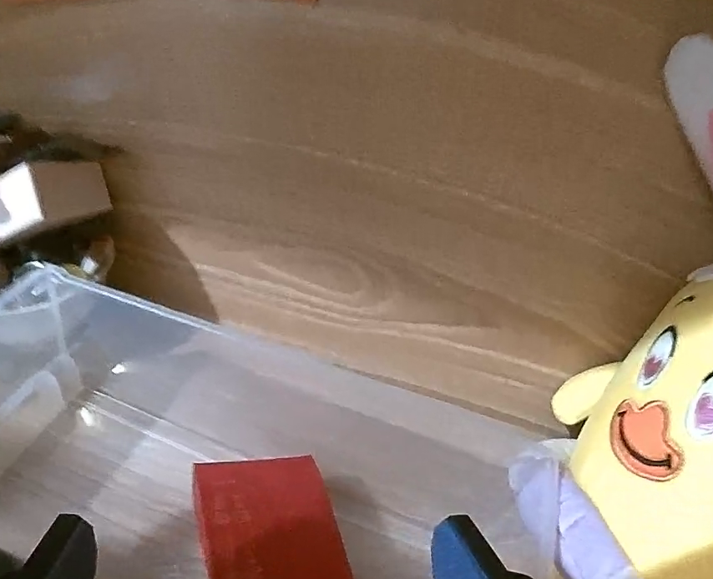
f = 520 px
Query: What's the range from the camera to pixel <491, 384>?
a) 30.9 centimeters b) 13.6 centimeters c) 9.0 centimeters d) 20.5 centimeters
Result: a)
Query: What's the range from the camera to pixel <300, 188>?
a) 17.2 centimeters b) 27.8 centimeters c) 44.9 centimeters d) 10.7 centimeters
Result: b)
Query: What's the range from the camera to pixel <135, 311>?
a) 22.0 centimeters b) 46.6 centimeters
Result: a)
